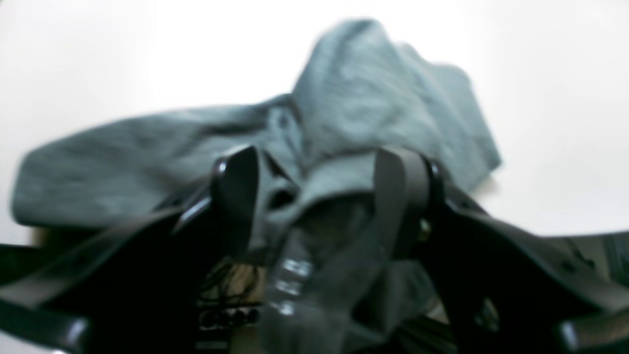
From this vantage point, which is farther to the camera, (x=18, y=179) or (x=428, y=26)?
(x=428, y=26)

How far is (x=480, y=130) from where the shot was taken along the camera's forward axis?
21.5cm

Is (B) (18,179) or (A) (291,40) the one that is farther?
(A) (291,40)

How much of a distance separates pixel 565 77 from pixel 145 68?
409 mm

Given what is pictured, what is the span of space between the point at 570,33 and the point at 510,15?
67 millimetres

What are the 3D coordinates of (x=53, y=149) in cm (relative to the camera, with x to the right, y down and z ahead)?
(-18.5, -2.1, 18.2)

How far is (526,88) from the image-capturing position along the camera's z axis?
0.257 metres

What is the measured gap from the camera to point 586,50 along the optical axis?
281mm

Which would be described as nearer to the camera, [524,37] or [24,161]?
[24,161]

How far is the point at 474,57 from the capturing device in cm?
26.8

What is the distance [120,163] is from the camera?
19.3cm

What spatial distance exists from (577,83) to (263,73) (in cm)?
31.2

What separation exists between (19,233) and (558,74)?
491 mm

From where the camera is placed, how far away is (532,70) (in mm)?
266

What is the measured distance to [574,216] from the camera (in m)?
0.213

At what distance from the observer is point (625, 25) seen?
300mm

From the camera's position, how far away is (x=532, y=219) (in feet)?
0.689

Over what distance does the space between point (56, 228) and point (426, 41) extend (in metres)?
0.353

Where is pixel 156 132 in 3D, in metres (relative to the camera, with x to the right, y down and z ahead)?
(-0.122, -0.035, 0.198)

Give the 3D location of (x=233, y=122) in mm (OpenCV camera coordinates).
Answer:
(-69, -45, 211)

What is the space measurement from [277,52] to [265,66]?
0.021 meters
